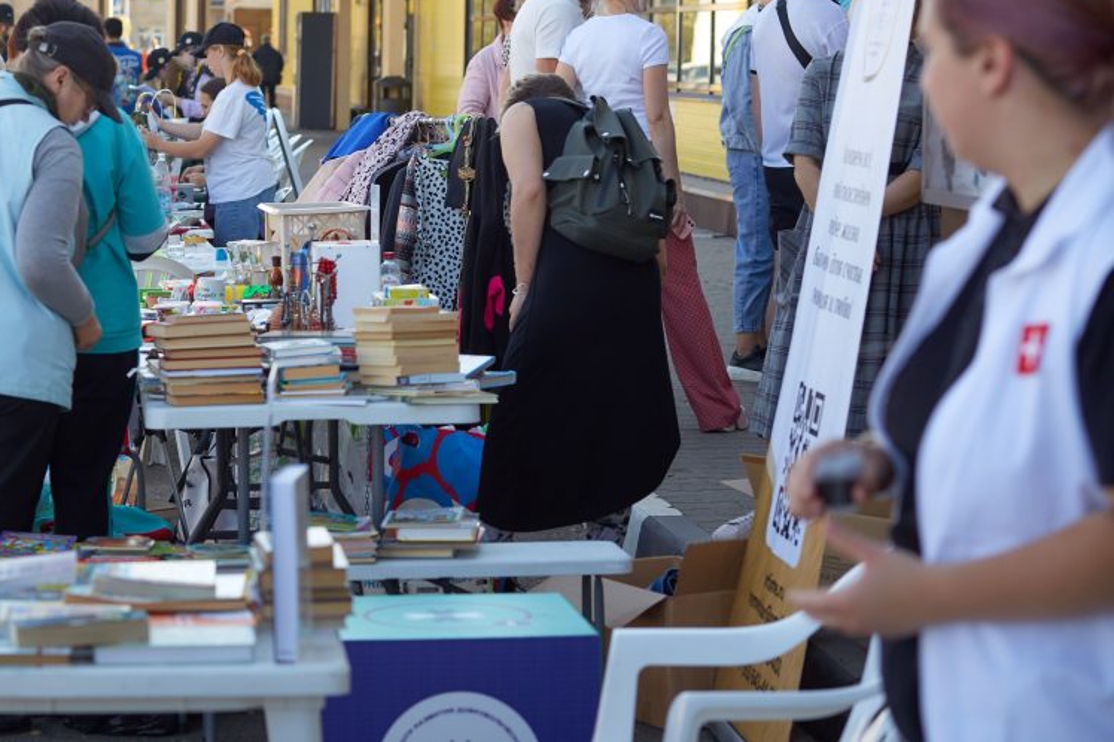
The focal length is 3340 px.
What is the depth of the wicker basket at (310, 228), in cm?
1126.1
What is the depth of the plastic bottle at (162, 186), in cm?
2034.5
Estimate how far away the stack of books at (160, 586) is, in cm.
550.4
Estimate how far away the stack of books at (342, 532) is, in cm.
779.6
